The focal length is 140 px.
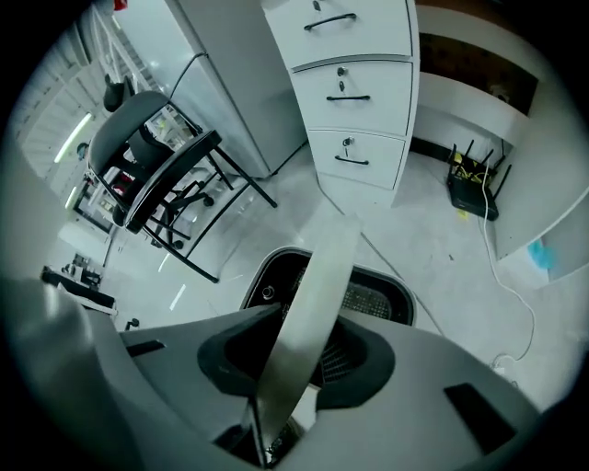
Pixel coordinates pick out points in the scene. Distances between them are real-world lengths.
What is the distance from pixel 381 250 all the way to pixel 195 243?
2.278 feet

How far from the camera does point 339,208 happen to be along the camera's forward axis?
1.772 ft

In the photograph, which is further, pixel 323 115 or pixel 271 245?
pixel 271 245

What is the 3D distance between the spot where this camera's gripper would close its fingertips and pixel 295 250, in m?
0.15

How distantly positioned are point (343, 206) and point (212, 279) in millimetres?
631

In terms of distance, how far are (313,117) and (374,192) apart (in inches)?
13.02

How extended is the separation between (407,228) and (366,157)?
11.11 inches

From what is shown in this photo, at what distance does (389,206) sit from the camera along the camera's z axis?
465mm

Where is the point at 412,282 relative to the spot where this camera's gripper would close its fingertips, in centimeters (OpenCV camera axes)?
(35.7, 8.5, 23.3)

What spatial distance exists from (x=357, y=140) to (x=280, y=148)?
519 mm

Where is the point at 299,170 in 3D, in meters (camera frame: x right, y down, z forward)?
(0.012, -0.377, 0.735)

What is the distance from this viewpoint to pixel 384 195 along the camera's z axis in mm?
441

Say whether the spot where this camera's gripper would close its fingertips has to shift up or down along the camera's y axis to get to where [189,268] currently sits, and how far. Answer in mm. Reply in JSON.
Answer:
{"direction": "down", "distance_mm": 118}

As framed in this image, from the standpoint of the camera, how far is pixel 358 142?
338 mm

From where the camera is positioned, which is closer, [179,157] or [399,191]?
[179,157]

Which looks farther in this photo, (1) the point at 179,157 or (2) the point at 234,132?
(2) the point at 234,132

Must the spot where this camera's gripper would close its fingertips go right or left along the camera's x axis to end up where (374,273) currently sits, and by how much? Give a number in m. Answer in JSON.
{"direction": "right", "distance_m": 0.132}

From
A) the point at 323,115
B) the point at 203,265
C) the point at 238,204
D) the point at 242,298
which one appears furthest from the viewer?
the point at 238,204

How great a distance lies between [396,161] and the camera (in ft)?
1.03

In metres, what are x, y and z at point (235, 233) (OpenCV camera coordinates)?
(-0.308, -0.022, 0.652)

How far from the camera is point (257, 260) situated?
1.778ft

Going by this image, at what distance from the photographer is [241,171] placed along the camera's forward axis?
0.54 metres

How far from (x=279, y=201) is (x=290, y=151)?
15.02 inches

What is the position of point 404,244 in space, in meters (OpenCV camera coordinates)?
(0.358, 0.022, 0.398)

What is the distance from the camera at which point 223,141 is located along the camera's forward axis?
1.924ft

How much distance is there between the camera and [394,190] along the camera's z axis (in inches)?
15.69

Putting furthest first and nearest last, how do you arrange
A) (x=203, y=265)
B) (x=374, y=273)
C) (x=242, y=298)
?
(x=203, y=265)
(x=242, y=298)
(x=374, y=273)
